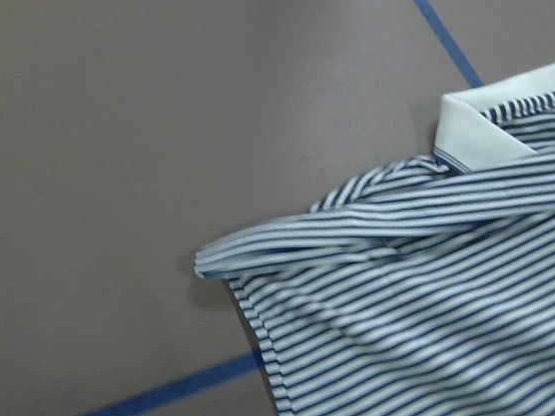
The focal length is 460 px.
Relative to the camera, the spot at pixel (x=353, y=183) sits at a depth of 28 cm.
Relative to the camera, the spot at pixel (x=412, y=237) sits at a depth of 27 cm.
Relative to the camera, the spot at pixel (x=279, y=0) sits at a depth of 34 cm.
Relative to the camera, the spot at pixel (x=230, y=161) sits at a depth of 29 cm.
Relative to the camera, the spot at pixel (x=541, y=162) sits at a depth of 28 cm.
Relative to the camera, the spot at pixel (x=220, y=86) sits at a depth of 31 cm.
